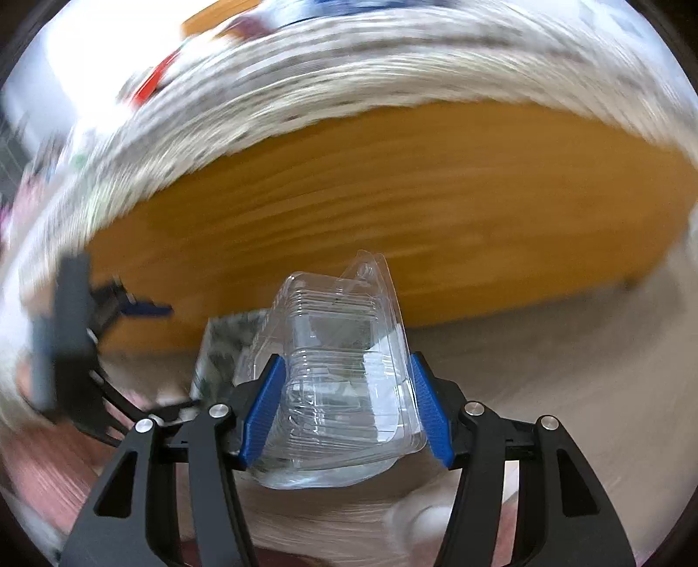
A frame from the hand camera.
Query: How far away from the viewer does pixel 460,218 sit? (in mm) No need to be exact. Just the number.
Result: 214
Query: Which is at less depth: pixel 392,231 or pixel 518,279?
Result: pixel 392,231
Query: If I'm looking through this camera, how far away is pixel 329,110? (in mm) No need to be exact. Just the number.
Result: 137
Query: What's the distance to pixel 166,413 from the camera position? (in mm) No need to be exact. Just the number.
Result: 182
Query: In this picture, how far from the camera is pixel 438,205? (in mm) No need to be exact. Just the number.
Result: 203
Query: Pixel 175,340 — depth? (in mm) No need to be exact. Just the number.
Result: 476
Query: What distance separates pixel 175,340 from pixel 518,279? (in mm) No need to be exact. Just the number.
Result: 626
